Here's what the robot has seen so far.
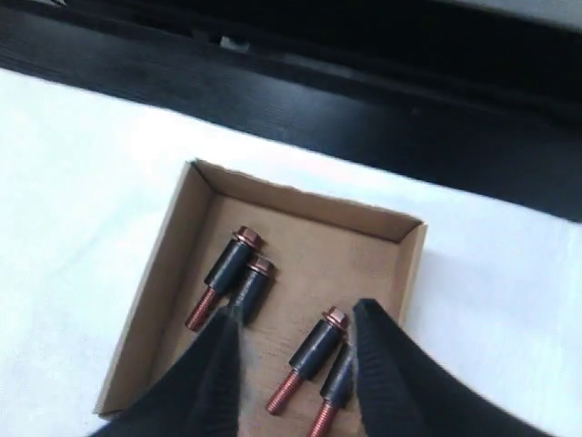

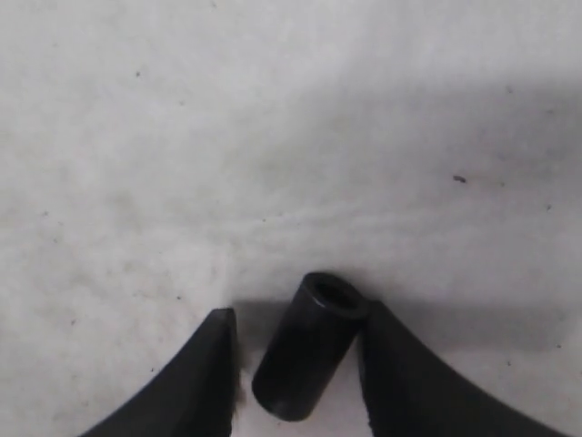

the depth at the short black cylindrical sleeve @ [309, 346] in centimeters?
about 10.9 cm
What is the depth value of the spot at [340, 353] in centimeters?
about 11.1 cm
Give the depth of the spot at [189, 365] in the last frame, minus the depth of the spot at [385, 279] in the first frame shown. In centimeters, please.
-20.7 cm
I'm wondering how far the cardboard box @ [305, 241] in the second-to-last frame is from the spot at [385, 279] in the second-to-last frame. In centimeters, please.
about 5.8 cm
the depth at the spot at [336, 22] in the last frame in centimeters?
about 10.5 cm
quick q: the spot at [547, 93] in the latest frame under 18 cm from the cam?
yep
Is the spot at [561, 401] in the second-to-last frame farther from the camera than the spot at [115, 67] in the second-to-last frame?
nope
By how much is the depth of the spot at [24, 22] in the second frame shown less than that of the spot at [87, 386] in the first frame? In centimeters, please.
16.8 cm
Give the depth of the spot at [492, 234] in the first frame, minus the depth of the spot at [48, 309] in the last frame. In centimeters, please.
15.7 cm
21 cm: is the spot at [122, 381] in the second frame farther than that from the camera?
nope
